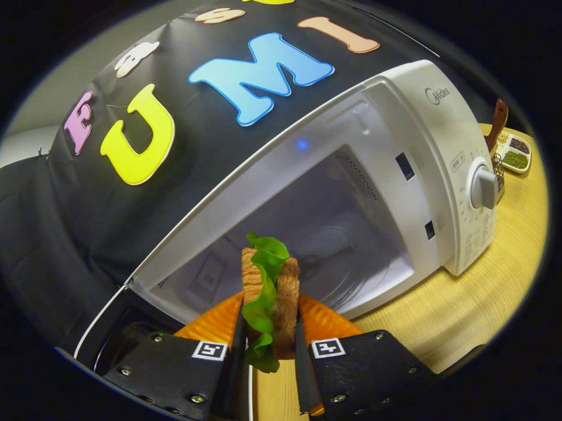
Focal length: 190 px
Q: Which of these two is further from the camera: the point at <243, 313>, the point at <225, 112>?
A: point at <225, 112>
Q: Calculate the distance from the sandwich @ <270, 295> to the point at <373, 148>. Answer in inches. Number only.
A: 5.0
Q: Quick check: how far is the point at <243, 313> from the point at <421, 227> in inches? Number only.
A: 6.6
